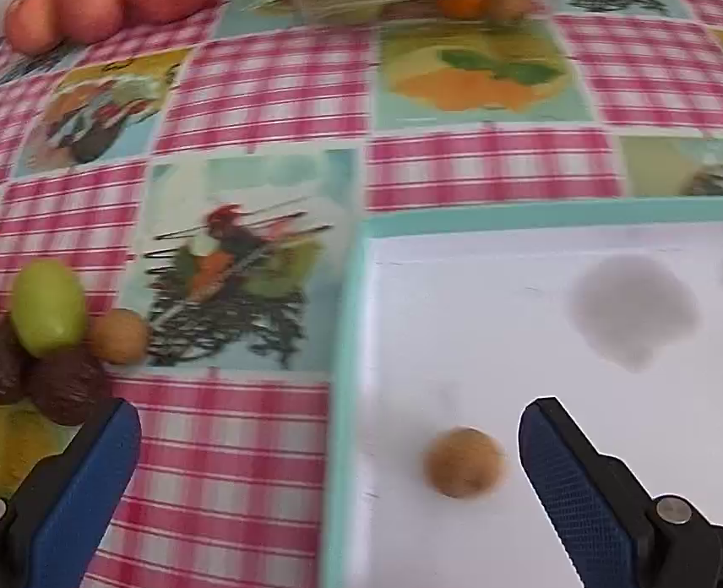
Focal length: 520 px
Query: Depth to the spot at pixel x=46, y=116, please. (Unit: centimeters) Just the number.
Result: 30.0
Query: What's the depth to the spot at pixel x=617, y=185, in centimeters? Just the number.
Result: 21.6
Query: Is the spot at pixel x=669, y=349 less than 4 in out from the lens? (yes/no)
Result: No
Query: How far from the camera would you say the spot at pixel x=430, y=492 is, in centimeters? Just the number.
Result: 17.0
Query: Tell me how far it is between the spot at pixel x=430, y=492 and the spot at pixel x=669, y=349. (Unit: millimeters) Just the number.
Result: 108
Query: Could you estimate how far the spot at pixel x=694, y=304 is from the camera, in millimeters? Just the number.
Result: 185
